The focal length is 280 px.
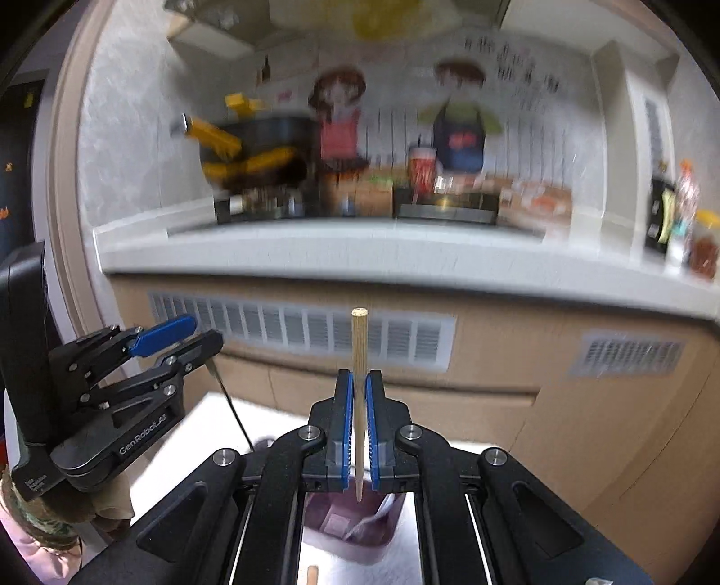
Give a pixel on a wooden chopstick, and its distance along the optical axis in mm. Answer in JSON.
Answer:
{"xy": [359, 351], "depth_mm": 114}

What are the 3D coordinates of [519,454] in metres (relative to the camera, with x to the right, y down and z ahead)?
(0.294, 0.272, 0.390)

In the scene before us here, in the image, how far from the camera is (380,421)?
0.089m

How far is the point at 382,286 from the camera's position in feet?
1.107

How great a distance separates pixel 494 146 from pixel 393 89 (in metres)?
0.359

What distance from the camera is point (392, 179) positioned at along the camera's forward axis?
0.796m

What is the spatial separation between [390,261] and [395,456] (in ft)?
0.795

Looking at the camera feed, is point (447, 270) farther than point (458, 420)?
No

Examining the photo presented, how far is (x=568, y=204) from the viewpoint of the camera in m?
0.654

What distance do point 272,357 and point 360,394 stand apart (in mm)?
352

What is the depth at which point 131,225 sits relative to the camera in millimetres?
540

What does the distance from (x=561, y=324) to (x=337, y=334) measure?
1.012ft

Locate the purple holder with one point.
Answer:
(342, 527)

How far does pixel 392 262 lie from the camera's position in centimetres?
29.7

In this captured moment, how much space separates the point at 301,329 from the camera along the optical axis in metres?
0.393

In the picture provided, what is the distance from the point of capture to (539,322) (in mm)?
299

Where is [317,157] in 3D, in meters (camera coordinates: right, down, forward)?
(-0.098, -0.361, 0.603)

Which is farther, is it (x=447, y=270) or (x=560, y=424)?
(x=560, y=424)

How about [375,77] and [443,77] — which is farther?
[375,77]
